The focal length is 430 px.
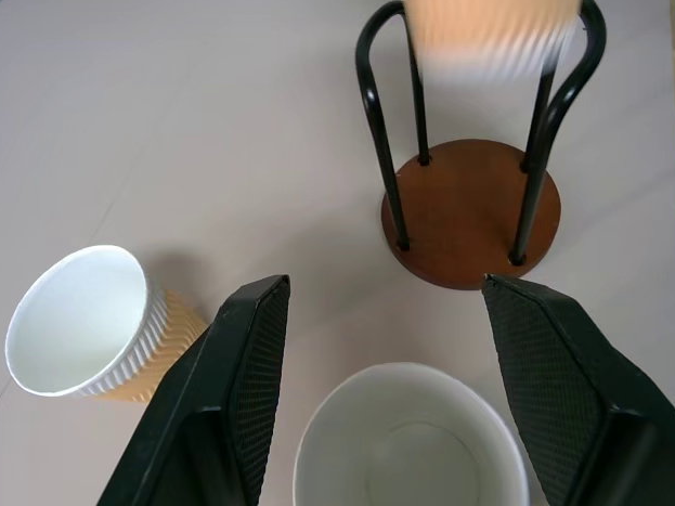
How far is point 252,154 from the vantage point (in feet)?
1.106

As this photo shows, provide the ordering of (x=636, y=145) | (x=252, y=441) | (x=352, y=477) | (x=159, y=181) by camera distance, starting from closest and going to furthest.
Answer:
(x=252, y=441) < (x=352, y=477) < (x=636, y=145) < (x=159, y=181)

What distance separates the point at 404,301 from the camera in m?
0.254

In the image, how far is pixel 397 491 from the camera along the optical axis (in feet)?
0.674

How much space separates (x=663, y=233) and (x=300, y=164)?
233mm

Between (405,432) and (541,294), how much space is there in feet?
0.519

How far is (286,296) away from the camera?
0.100 metres

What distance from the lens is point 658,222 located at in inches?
9.32

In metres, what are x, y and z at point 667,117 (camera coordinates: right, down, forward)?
(0.207, -0.085, 0.263)

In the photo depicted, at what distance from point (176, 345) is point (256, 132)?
19.3 centimetres

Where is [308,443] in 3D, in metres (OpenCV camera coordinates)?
(-0.011, 0.070, 0.155)

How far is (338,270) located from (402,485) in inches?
5.02

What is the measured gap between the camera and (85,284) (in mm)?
226

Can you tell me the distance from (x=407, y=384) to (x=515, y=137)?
199mm

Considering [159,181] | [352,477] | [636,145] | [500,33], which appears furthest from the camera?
[159,181]

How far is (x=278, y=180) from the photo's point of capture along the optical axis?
319mm

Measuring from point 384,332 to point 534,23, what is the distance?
17.2 centimetres

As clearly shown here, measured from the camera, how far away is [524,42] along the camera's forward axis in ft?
0.409

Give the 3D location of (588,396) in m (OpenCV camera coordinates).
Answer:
(0.037, 0.021, 0.061)

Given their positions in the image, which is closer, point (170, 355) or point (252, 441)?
point (252, 441)

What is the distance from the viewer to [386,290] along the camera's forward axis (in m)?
0.260

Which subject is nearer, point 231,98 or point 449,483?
point 449,483
